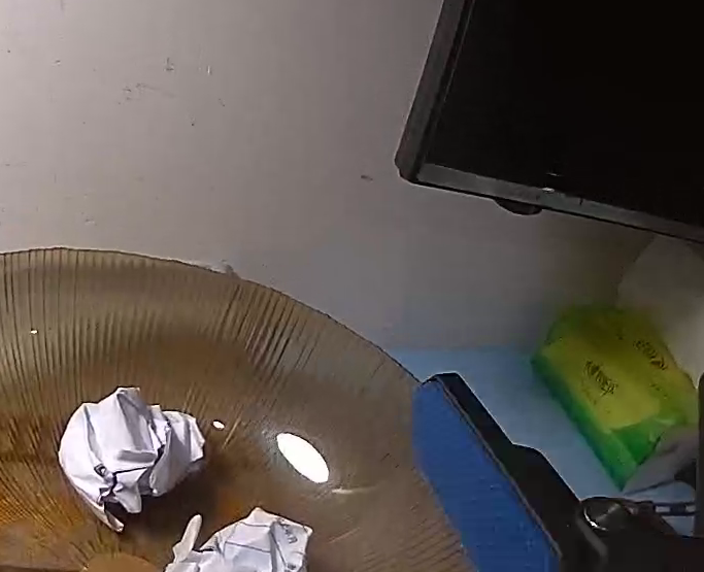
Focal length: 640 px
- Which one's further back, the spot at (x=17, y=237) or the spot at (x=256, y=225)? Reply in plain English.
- The spot at (x=256, y=225), it's more distant.
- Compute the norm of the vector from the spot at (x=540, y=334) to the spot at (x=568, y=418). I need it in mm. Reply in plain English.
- Around 74 mm.
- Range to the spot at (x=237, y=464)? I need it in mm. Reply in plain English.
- Around 280 mm.
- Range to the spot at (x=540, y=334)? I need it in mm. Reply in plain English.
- Depth: 478 mm.
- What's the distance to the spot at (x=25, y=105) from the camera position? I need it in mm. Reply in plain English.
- Estimated at 259 mm.
